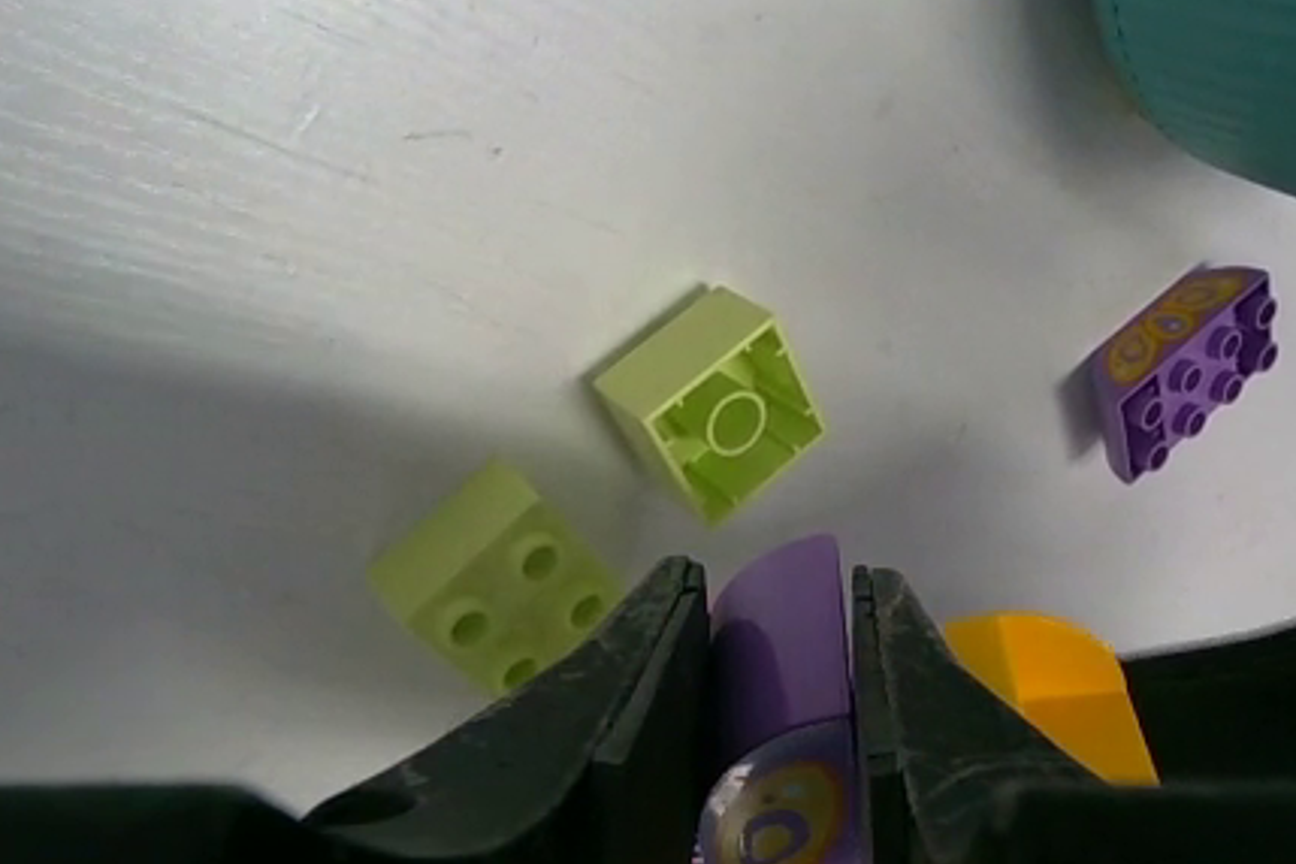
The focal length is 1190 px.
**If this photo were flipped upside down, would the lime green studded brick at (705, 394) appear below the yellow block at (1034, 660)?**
yes

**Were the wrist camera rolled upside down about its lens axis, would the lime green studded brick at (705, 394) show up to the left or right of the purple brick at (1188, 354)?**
right

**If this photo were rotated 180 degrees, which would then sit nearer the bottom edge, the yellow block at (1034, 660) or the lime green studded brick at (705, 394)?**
the lime green studded brick

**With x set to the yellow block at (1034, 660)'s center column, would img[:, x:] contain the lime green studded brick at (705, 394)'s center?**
no

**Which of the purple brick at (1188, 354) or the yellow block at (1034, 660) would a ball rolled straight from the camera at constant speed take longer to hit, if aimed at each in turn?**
the purple brick

